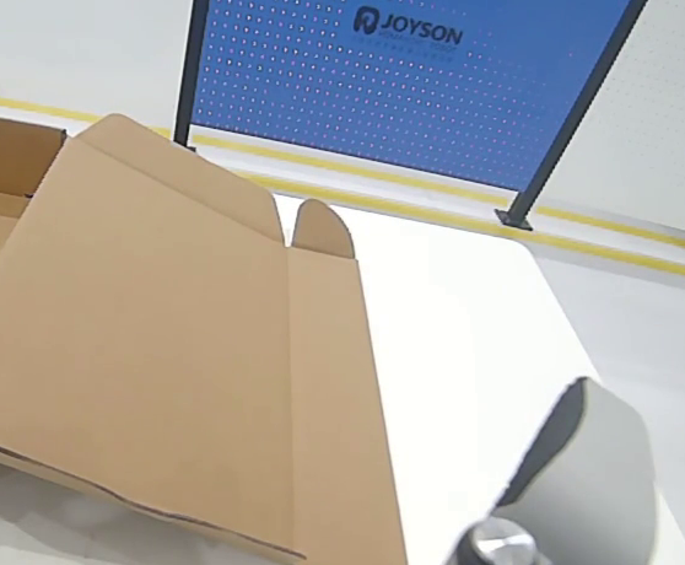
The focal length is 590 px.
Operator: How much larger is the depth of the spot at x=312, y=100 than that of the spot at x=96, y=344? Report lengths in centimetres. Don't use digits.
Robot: two hundred eighteen centimetres
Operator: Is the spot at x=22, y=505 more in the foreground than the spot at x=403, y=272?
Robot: yes
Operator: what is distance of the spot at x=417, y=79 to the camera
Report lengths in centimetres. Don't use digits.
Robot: two hundred forty-eight centimetres
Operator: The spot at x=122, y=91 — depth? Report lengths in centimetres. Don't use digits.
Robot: two hundred thirty-six centimetres
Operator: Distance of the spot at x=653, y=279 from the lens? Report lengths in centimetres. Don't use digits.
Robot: two hundred sixty-six centimetres
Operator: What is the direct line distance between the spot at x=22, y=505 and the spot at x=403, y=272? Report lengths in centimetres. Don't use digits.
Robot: thirty-nine centimetres
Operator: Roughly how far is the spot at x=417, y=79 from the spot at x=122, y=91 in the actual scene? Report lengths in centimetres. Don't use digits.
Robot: one hundred fourteen centimetres
